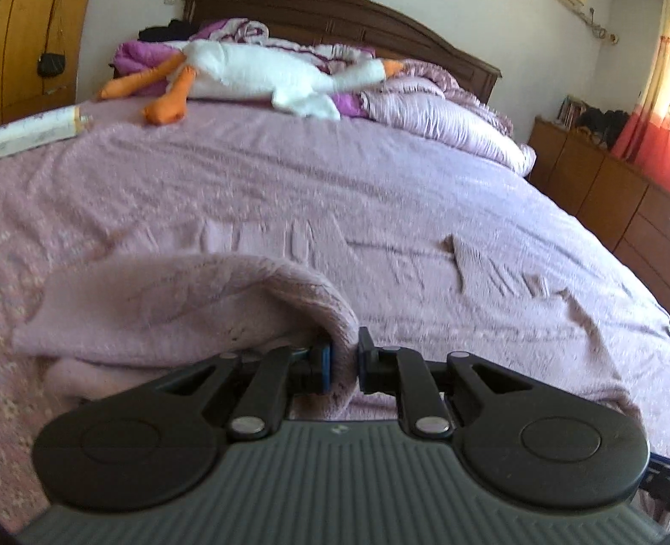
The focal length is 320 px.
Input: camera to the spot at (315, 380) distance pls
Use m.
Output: About 0.096 meters.
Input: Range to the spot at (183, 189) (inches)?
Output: Its depth is about 13.0 inches.
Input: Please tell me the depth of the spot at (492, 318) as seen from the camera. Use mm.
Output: Somewhere near 246 millimeters.
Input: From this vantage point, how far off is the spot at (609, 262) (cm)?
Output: Estimated at 59.1 centimeters.
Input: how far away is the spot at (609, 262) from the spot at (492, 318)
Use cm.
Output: About 67.7 centimeters.
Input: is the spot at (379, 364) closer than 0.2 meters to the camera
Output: yep
